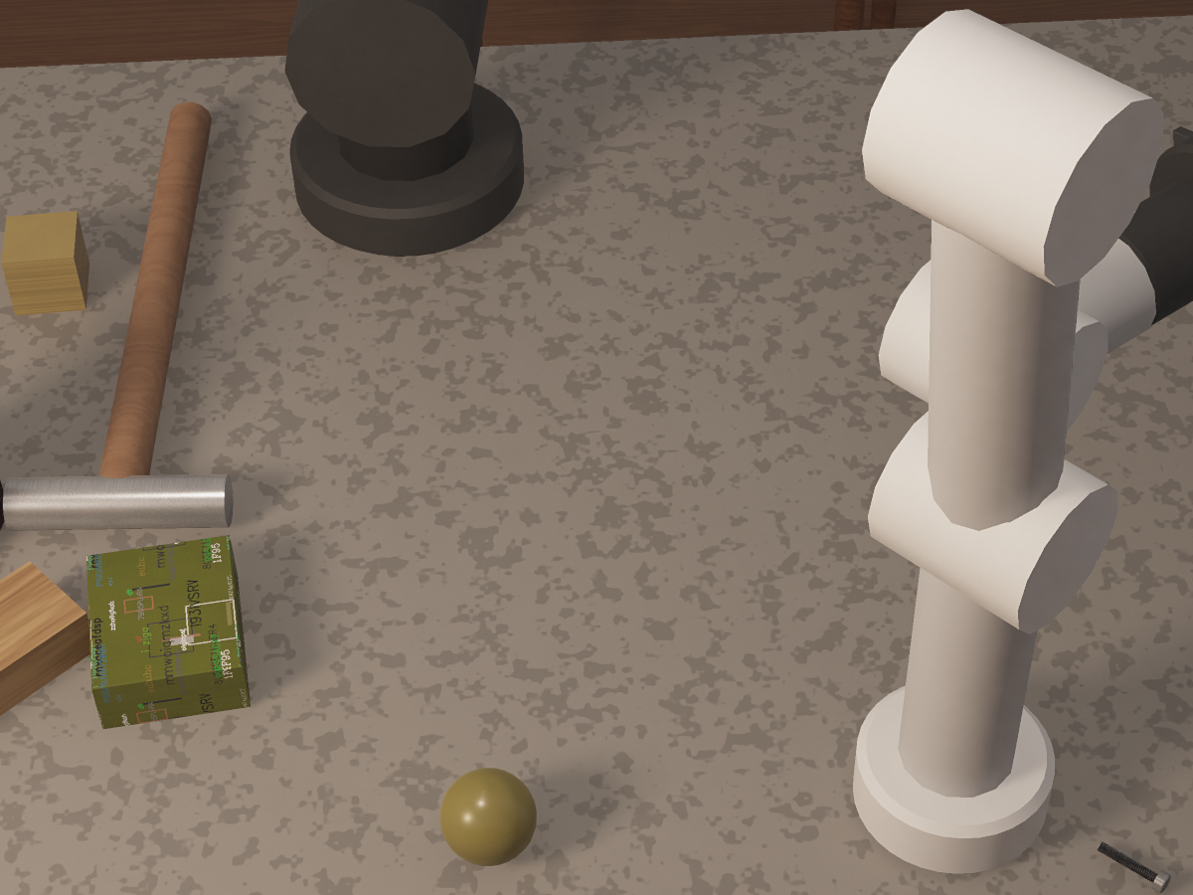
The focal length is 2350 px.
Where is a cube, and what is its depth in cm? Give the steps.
Position in the image: (46, 263)
Endpoints: (41, 214), (49, 312)
Size in pixels = √((49 - 41)² + (312 - 214)²) = 98 px
Physical size ≈ 5.4 cm
Distance from the camera = focal length · physical size / size in pixels = 2350 · 5.4 / 98 = 129.5 cm
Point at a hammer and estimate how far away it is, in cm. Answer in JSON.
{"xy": [141, 381], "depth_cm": 122.4}
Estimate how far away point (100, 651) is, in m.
1.091
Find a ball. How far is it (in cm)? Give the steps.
Position in the image: (488, 816)
Endpoints: (439, 816), (536, 816)
Size in pixels = 536 - 439 = 97 px
Physical size ≈ 4.2 cm
Distance from the camera = focal length · physical size / size in pixels = 2350 · 4.2 / 97 = 101.8 cm
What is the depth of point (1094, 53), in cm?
144.3
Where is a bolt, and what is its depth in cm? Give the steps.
Position in the image: (1136, 867)
Endpoints: (1099, 844), (1166, 884)
Size in pixels = √((1166 - 1099)² + (884 - 844)²) = 78 px
Physical size ≈ 3.4 cm
Distance from the camera = focal length · physical size / size in pixels = 2350 · 3.4 / 78 = 102.4 cm
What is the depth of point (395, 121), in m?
1.265
